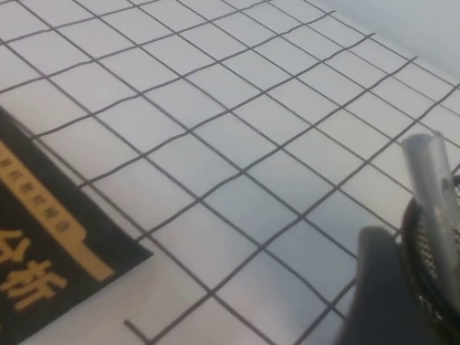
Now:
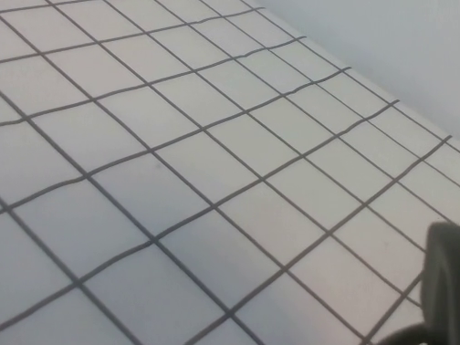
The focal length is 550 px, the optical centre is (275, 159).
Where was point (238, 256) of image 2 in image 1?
[303, 179]
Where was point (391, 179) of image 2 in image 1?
[413, 120]
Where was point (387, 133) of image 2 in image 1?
[408, 85]
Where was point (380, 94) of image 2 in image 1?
[401, 53]
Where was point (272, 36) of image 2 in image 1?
[307, 13]
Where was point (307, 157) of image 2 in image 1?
[345, 108]
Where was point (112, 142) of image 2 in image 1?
[202, 107]
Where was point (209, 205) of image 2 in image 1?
[277, 146]
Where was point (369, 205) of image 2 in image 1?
[396, 141]
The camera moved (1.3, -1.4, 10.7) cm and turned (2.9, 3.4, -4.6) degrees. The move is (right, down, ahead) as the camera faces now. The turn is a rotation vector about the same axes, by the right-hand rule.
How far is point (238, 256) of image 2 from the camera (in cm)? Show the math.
Match in image 1: (303, 179)
Lens distortion: small
Corrected for the turn = (303, 179) rotated by (-2.9, -3.4, 4.6) degrees = (268, 208)
Shift in y = 208 − 256 = -48 px
Pixels from centre = 208 − 159 = 49 px
Depth = (focal length × move down − pixels from centre × move ahead) ÷ shift = (550 × (-1.4) − 49 × 10.7) ÷ (-48) = (-770 − 524.3) ÷ (-48) = -1294.3 ÷ (-48) = 27.0 cm
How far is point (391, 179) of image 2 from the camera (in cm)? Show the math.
Match in image 1: (413, 120)
Lens distortion: small
Corrected for the turn = (413, 120) rotated by (-2.9, -3.4, 4.6) degrees = (380, 158)
Shift in y = 158 − 179 = -21 px
Pixels from centre = 158 − 159 = -1 px
Depth = (focal length × move down − pixels from centre × move ahead) ÷ shift = (550 × (-1.4) − (-1) × 10.7) ÷ (-21) = (-770 − (-10.7)) ÷ (-21) = -759.3 ÷ (-21) = 36.2 cm
